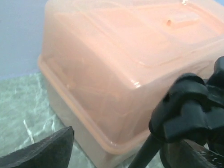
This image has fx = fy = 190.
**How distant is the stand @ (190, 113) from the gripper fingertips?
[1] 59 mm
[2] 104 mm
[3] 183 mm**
1

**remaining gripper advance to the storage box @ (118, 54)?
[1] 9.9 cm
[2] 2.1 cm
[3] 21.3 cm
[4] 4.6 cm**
1

